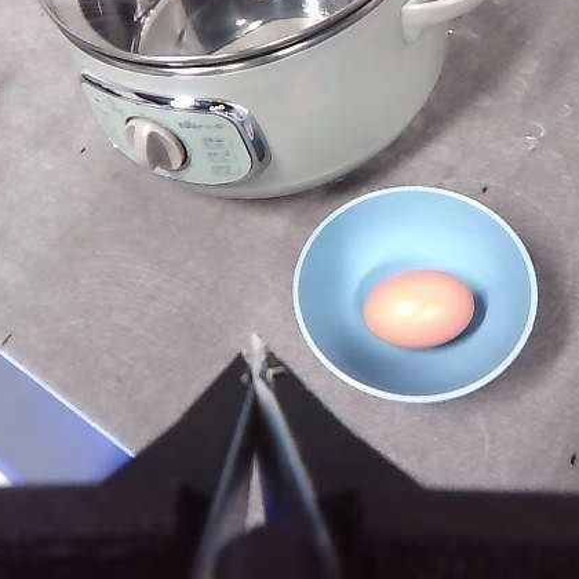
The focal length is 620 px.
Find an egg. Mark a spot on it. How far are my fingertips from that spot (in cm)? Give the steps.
Where the fingertips would meet: pixel (257, 366), depth ≈ 13.4 cm
Egg: pixel (417, 309), depth ≈ 33.2 cm
Ahead = object depth − fingertip depth = 33.2 − 13.4 = 19.8 cm
Right of the fingertips ≈ 8.5 cm
Down from the fingertips ≈ 0.8 cm
Total distance = √(ahead² + right² + down²) = √(19.8² + 8.5² + 0.8²) = 21.6 cm
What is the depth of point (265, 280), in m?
0.402
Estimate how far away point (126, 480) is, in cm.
7.7
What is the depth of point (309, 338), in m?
0.318
